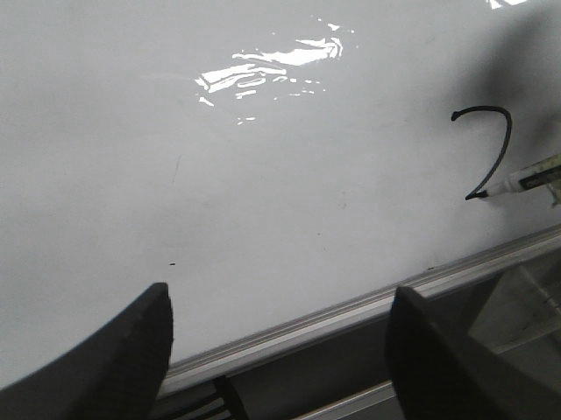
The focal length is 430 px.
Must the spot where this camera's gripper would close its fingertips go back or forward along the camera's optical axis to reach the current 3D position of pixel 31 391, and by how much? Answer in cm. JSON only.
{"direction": "back", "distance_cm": 5.2}

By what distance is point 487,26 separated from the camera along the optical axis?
0.279 metres

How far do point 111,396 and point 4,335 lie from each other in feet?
0.756

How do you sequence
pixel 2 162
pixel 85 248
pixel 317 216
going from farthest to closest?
1. pixel 317 216
2. pixel 85 248
3. pixel 2 162

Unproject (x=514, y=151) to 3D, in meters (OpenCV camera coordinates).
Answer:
(0.165, -0.029, 0.309)

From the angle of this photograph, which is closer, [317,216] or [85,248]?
[85,248]

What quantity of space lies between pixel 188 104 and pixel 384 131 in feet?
0.410

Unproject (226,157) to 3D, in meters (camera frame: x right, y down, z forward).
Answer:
(-0.033, -0.021, 0.261)

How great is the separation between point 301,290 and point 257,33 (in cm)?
16.8

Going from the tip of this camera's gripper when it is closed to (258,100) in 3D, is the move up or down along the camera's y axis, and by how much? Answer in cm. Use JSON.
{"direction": "up", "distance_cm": 8.8}

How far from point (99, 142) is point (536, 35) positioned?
283 millimetres

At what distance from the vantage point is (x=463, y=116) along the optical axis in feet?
0.958

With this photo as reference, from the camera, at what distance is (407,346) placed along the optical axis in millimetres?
101

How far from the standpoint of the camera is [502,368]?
0.256 ft

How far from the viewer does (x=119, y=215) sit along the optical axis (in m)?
0.254

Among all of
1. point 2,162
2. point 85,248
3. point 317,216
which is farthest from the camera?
point 317,216

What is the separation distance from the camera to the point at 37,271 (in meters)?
0.252

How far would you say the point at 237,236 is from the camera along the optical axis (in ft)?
0.905

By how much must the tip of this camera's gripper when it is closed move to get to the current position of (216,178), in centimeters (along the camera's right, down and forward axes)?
(-3.9, -4.2, 14.6)

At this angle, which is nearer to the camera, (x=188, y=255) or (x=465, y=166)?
(x=188, y=255)

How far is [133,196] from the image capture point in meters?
0.252

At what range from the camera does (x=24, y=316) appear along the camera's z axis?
0.257m

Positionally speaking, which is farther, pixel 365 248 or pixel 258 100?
pixel 365 248

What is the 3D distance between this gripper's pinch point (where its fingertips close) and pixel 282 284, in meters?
0.179

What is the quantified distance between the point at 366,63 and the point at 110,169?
0.540 feet

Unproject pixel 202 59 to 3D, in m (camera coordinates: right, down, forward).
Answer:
(-0.044, -0.075, 0.243)

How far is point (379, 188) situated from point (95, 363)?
241 millimetres
